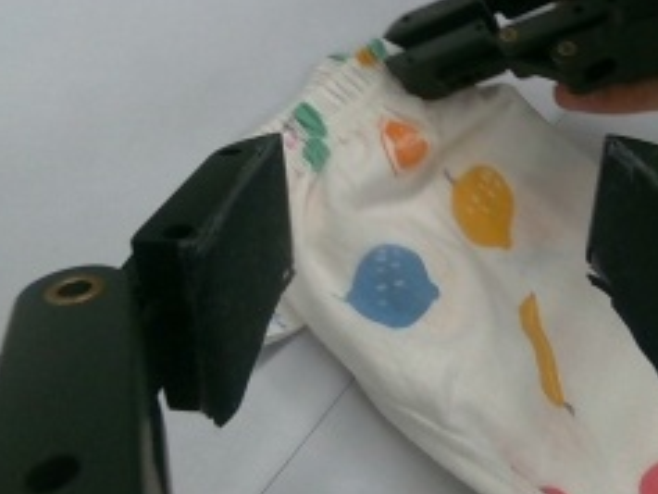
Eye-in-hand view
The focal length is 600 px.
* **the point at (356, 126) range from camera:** 22 cm
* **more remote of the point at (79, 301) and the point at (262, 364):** the point at (262, 364)
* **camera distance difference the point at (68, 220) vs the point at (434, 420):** 4 cm
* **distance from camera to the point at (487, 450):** 18 cm
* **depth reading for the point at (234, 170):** 10 cm
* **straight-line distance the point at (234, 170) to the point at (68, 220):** 14 cm
